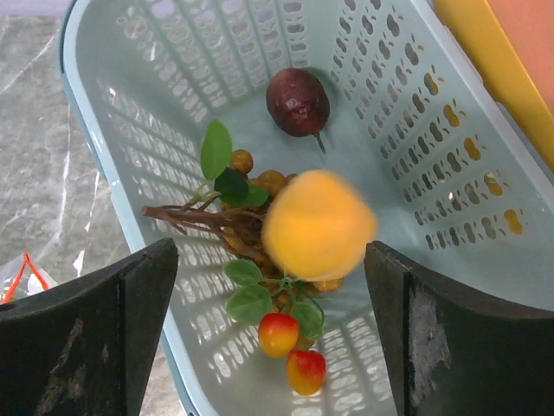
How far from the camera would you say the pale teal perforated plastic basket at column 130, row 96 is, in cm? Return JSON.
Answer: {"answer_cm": 23.5}
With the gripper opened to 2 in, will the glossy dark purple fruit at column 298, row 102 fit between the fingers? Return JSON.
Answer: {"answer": false}
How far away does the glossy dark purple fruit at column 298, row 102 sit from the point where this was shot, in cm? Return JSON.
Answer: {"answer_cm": 29.6}
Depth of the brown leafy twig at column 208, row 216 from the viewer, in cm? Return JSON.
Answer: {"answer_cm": 20.7}
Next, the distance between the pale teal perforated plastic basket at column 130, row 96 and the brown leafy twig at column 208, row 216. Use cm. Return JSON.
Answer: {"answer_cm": 10.6}
